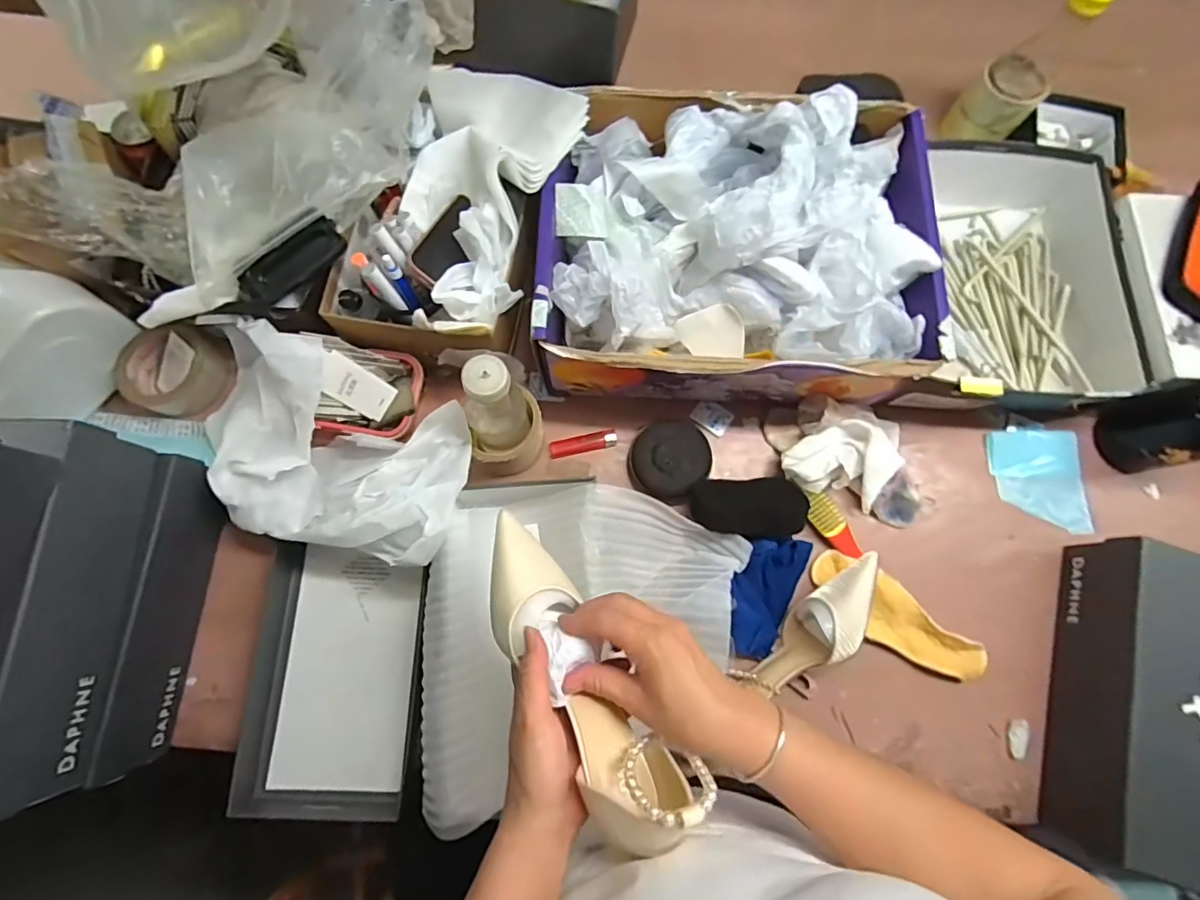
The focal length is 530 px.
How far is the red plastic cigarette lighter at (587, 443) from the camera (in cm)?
63.4
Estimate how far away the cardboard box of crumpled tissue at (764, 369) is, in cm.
58.7
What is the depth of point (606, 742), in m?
0.338
